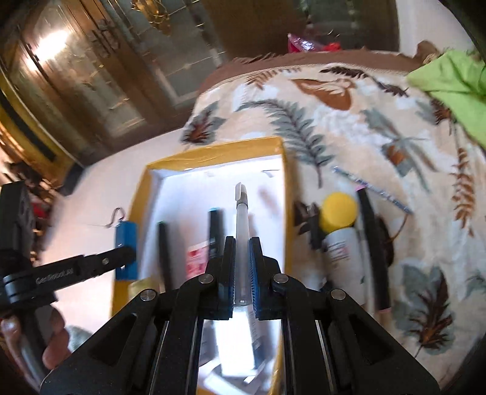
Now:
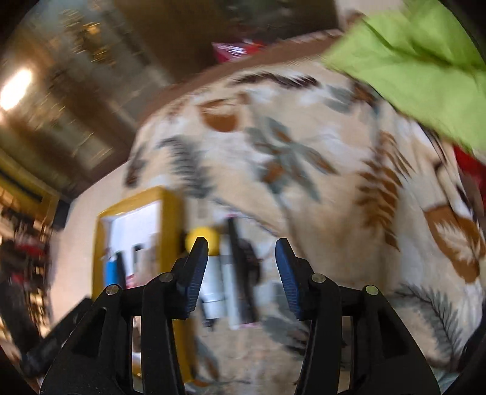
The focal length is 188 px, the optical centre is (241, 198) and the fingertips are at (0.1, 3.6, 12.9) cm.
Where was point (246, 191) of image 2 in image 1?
[374, 167]
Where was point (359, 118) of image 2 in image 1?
[446, 132]
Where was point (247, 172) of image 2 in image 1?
[371, 149]
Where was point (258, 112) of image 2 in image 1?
[366, 101]
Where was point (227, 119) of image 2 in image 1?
[338, 98]
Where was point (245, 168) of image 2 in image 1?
[369, 146]
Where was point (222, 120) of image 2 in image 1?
[333, 97]
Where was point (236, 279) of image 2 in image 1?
[370, 258]
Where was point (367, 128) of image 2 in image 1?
[452, 141]
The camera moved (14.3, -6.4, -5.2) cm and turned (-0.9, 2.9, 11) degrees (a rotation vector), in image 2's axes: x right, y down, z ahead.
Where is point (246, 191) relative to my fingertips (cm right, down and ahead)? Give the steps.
Match in image 1: (374, 167)
Lens distortion: too large to triangulate
Estimated depth ≈ 25.0 cm
Right of the camera = (x − centre x) × depth ÷ focal length = (246 − 241) × 25.0 ÷ 188 = 0.7 cm
Down from the camera = (y − centre y) × depth ÷ focal length = (191 − 198) × 25.0 ÷ 188 = -0.9 cm
Offset = (right, down, depth) − fingertips = (0.7, -0.9, 25.0) − (0.1, 3.6, 12.9) = (0.6, -4.5, 12.1) cm
If I closed now, would that point be between the fingertips? no
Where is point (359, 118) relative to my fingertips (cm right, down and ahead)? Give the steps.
Match in image 1: (446, 132)
Lens distortion: too large to triangulate
Estimated depth ≈ 21.3 cm
Right of the camera ≈ 16.9 cm
Down from the camera ≈ -11.5 cm
Offset = (right, down, depth) − fingertips = (16.9, -11.5, 21.3) − (0.1, 3.6, 12.9) = (16.8, -15.1, 8.4) cm
If I closed now, would that point be between the fingertips? no
